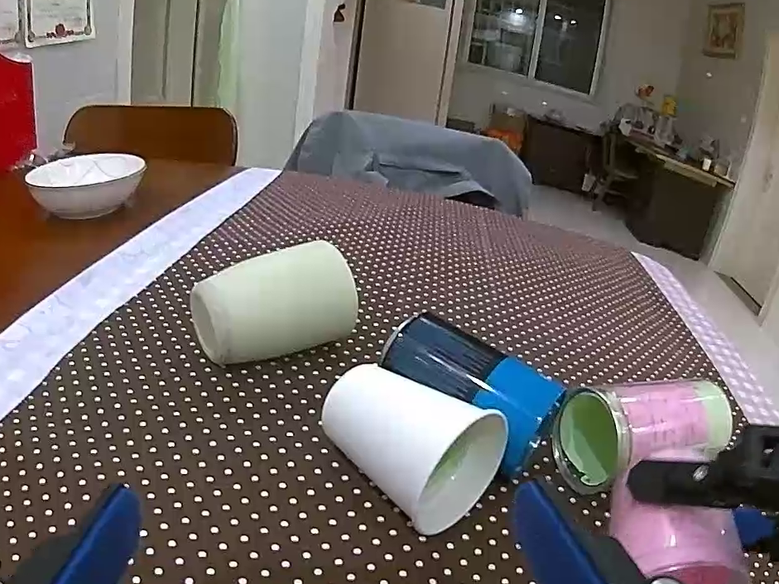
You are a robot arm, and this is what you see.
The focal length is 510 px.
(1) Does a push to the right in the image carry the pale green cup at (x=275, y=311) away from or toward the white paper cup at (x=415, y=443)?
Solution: toward
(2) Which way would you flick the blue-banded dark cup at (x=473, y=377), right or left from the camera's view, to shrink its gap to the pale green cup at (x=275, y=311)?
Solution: left
